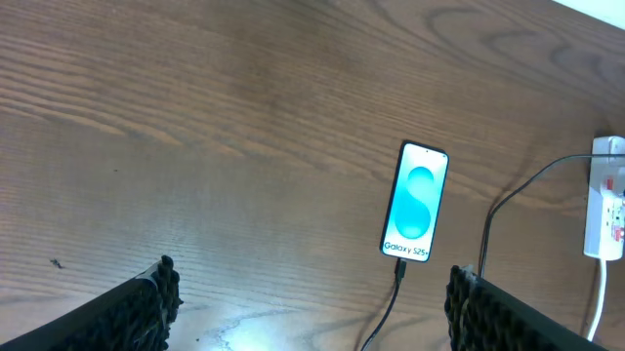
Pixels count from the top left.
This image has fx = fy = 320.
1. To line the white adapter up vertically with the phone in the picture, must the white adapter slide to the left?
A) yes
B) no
A)
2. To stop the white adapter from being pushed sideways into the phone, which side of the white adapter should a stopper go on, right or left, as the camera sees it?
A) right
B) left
B)
